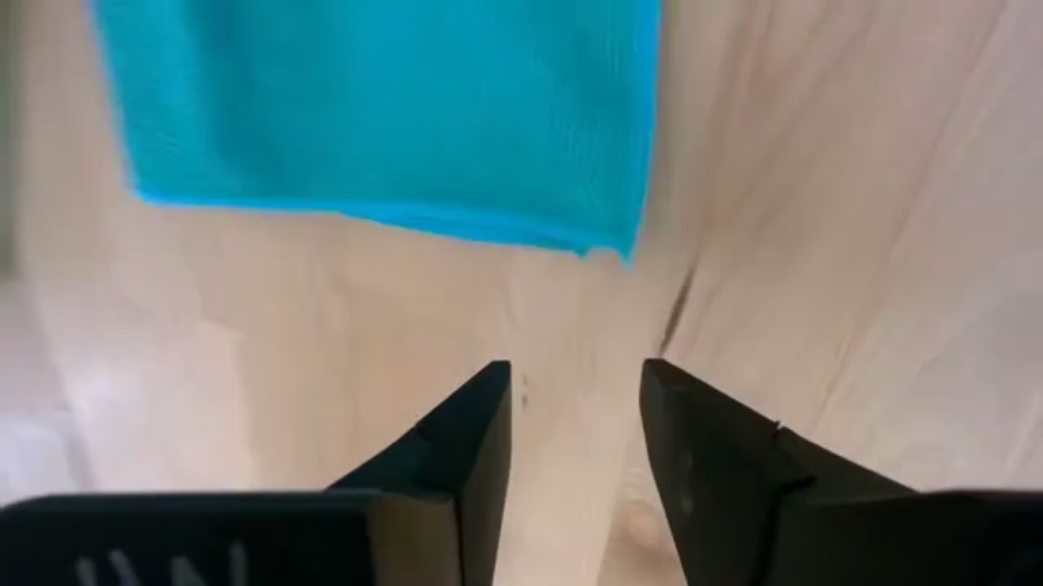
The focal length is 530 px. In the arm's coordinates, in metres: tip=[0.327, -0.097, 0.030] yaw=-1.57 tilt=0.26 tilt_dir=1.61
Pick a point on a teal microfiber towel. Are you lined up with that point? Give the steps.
Teal microfiber towel: pixel (444, 116)
Spot straight below the gripper: (599, 320)
Error right in the image ≈ -0.039 m
Error up in the image ≈ 0.053 m
Image right, in the arm's axes = (cos(yaw), sin(yaw)) = (cos(-1.57), sin(-1.57)) = (0.001, -1.000)
Image up, in the arm's axes = (-sin(yaw), cos(yaw)) = (1.000, 0.001)
Move = error right * image right + error up * image up = -0.039 * (0.001, -1.000) + 0.053 * (1.000, 0.001) = (0.053, 0.039) m
Target = tip + move = (0.327, -0.097) + (0.053, 0.039) = (0.380, -0.058) m
Distance to move = sqrt(0.053^2 + 0.039^2) = 0.066 m
Lined up (within 0.02 m)? 0.066 >= 0.02, so no
